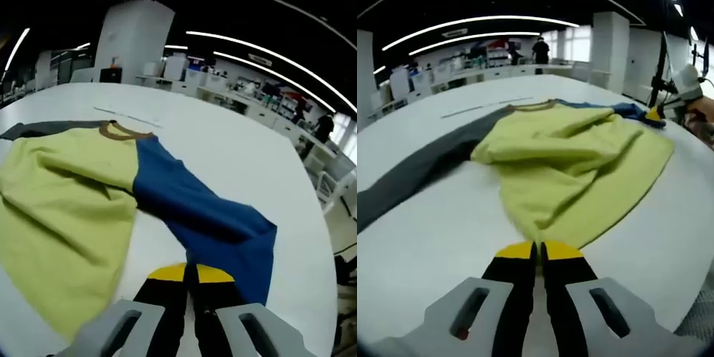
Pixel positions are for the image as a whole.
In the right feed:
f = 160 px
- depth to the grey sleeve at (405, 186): 16.7 centimeters
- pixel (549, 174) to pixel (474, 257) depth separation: 6.2 centimeters
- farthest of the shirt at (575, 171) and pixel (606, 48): Pixel (606, 48)
